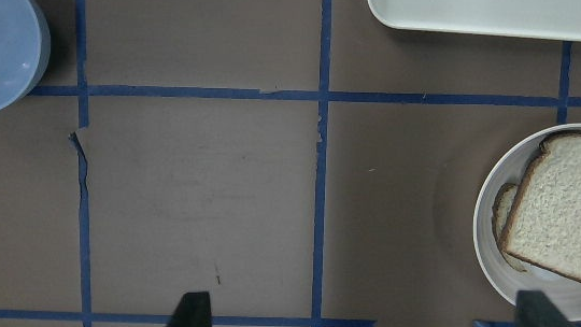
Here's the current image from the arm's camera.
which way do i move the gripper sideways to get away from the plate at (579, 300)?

left

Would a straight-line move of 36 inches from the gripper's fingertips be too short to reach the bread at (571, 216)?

no

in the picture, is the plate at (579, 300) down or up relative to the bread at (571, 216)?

down

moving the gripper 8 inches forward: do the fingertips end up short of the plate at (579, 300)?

yes

